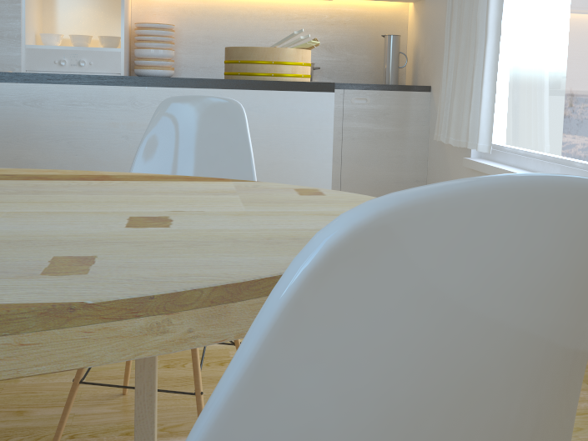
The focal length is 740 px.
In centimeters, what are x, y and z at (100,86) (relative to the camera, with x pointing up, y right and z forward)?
(52, -74, 284)

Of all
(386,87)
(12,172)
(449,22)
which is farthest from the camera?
(386,87)

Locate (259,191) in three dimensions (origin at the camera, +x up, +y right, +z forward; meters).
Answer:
(0.06, -0.07, 1.49)

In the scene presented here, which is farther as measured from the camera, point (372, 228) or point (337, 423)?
point (337, 423)

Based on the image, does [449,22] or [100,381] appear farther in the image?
[449,22]

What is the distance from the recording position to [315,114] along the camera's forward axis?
2.98 metres

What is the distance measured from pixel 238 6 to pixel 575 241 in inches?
196

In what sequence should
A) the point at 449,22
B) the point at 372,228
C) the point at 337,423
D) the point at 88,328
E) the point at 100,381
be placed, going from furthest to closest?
1. the point at 449,22
2. the point at 100,381
3. the point at 88,328
4. the point at 337,423
5. the point at 372,228

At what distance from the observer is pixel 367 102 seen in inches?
190

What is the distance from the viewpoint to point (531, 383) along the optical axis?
0.47 metres

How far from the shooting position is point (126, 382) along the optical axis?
2.27 metres

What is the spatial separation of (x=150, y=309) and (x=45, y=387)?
1.72 m

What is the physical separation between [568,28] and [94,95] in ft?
6.89

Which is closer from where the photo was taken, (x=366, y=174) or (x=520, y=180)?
(x=520, y=180)

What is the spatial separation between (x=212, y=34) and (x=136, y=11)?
1.78ft

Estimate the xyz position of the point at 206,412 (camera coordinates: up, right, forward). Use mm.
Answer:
(-92, -42, 369)

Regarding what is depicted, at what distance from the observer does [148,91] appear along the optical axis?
2868 mm

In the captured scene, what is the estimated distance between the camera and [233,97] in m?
2.92

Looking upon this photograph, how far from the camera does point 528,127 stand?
12.1 feet

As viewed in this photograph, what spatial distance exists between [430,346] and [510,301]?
59 millimetres

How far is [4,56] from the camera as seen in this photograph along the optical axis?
14.6 feet

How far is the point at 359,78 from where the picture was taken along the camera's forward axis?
17.7 ft

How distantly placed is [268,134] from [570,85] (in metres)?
1.42
